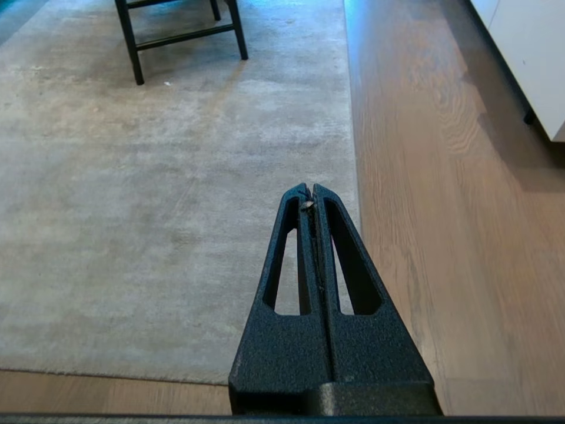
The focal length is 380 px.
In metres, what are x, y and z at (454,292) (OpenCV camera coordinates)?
(0.373, 0.176, 0.822)

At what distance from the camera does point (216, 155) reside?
3.667 feet

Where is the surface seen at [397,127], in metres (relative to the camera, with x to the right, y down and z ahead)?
(0.354, -0.260, 1.177)

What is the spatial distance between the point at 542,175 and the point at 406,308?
58.5 centimetres

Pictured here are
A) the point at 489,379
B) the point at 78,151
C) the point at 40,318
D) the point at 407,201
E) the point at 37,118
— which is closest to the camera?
the point at 489,379

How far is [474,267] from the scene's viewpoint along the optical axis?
85.9 cm

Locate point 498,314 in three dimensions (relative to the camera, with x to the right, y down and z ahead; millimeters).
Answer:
(449, 215, 785)

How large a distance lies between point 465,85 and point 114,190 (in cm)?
119.7

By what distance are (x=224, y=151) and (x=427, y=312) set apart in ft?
2.307

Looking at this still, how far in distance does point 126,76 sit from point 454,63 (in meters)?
1.224

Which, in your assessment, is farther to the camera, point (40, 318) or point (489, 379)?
point (40, 318)

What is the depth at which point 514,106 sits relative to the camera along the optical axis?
123.5cm

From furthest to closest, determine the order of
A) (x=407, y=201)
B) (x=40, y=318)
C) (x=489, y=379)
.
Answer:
(x=407, y=201)
(x=40, y=318)
(x=489, y=379)

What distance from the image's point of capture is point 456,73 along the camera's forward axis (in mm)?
1363

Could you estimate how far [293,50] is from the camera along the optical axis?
58.61 inches

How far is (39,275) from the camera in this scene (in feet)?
2.881

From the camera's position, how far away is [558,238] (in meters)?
0.897

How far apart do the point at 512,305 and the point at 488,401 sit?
0.717 ft

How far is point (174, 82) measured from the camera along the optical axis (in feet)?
4.507

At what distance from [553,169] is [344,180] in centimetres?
57.9

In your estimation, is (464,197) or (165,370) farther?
(464,197)

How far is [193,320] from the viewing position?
0.797 meters

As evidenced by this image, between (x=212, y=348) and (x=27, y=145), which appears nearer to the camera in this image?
(x=212, y=348)
